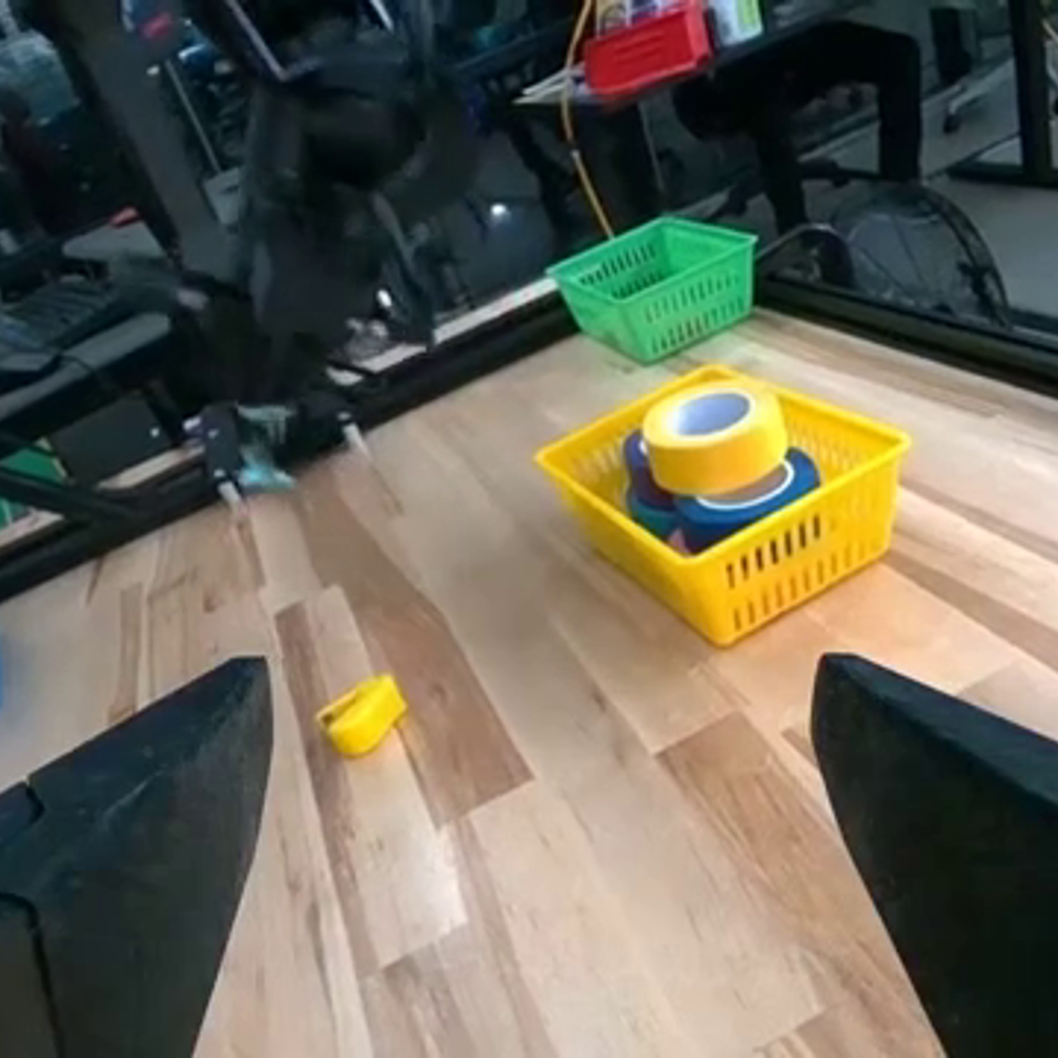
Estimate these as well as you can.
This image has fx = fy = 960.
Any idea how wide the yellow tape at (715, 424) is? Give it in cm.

5.6 centimetres

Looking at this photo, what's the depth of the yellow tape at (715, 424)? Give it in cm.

42.8 centimetres

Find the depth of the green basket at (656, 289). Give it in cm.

66.2 centimetres

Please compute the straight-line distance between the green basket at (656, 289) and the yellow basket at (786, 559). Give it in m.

0.329 metres

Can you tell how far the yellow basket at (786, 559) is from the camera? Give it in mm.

386 millimetres

